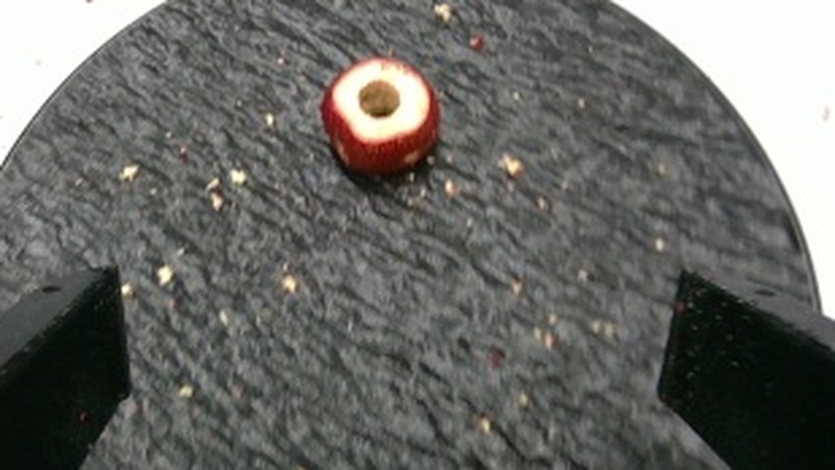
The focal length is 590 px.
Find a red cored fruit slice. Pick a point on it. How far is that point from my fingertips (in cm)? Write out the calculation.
Where the fingertips would meet: at (385, 277), depth ≈ 11.2 cm
Red cored fruit slice: at (376, 103), depth ≈ 15.3 cm
Forward = object depth − fingertip depth = 15.3 − 11.2 = 4.1 cm
Right of the fingertips ≈ 0.1 cm
Down from the fingertips ≈ -4.3 cm
Total distance = √(forward² + right² + down²) = √(4.1² + 0.1² + (-4.3)²) = 5.9 cm
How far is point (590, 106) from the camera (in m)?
0.158
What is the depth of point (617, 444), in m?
0.130
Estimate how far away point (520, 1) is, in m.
0.168
